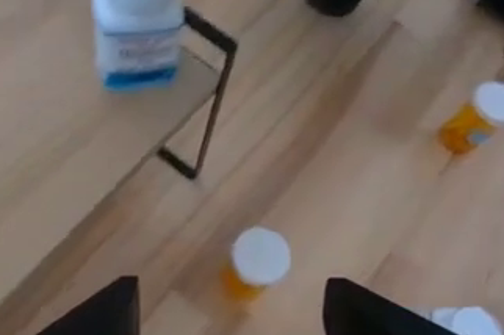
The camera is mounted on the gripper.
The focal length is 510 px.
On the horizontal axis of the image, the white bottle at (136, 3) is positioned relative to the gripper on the left.
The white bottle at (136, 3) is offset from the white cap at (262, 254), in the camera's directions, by 0.081 meters left, 0.139 meters up and 0.119 meters back.
